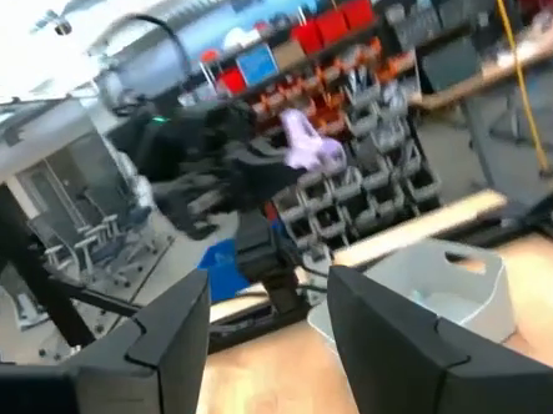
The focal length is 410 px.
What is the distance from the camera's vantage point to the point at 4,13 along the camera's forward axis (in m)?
3.573

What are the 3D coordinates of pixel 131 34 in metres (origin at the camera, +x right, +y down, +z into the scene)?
(-1.694, -2.023, 4.568)

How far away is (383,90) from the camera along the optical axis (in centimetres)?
207.7

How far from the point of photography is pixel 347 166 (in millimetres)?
2193

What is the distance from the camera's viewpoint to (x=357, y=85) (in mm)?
2062

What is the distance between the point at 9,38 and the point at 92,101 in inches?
43.38

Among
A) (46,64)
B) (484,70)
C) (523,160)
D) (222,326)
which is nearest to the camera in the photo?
(222,326)

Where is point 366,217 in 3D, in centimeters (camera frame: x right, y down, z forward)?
(46.9, 5.7, 222.1)

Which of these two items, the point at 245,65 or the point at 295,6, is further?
the point at 295,6

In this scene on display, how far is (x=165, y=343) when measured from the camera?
0.062m

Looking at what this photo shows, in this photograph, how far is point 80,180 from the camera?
186.83 inches

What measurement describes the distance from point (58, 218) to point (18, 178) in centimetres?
72.4

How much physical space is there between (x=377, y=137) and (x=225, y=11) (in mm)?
3231

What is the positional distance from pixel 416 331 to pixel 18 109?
5408 millimetres

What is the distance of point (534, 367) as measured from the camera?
5.9 cm

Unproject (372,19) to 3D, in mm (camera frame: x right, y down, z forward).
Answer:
(453, -900, 2008)

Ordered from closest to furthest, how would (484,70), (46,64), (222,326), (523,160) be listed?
(222,326) → (484,70) → (523,160) → (46,64)

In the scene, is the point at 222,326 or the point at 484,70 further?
the point at 484,70

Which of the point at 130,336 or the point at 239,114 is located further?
the point at 239,114

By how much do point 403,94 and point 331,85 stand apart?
0.359 metres

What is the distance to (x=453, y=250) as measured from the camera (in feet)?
1.692

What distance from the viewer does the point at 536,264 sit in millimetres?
539

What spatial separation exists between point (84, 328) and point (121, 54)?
4.718 metres
